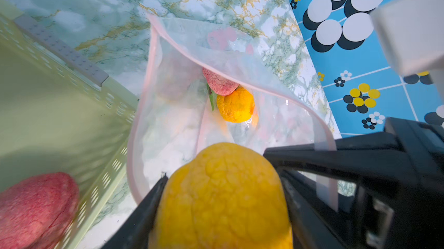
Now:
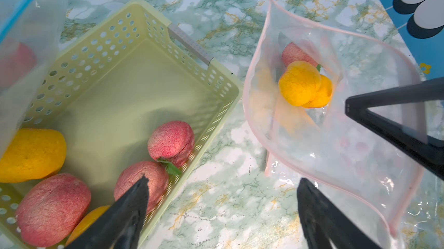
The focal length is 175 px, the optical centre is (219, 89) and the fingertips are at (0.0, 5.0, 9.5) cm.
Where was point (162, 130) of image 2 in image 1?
[0, 207]
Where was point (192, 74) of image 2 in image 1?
[79, 91]
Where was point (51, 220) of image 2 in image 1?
out of view
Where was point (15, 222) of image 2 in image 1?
out of view
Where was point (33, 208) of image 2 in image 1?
out of view
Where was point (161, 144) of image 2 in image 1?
out of view
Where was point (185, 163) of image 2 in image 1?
[60, 241]
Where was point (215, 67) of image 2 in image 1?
[111, 90]
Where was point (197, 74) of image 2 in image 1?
[88, 93]
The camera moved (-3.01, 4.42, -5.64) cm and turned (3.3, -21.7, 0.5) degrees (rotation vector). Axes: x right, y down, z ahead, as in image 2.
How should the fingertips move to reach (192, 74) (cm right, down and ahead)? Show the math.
In image 1: (79, 91)
Lens distortion: small
Corrected for the turn = (79, 91) rotated by (-3.3, 21.7, -0.5) degrees = (166, 101)
Shift in y = 101 - 74 = 27 px
Pixels from centre = 101 - 89 = 12 px
Depth = (focal length * move down - pixels from centre * move ahead) / shift = (175 * 4.42 - 12 * (-5.64)) / 27 = (773.5 - (-67.68)) / 27 = 841.18 / 27 = 31.2 cm
Right of the camera: about -4.9 cm
Down from the camera: about -2.5 cm
Offset = (right, down, depth) - fingertips = (-4.9, -2.5, 31.2) - (0.0, 5.0, 9.5) = (-4.9, -7.5, 21.7) cm
Between the fingers? no
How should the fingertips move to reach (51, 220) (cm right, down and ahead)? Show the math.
In image 1: out of view, so can't triangulate
Depth by eye: about 19.6 cm
Right of the camera: about -18.9 cm
Down from the camera: about 13.8 cm
Offset = (right, down, depth) - fingertips = (-18.9, 13.8, 19.6) - (0.0, 5.0, 9.5) = (-18.9, 8.8, 10.1) cm
Between the fingers? no
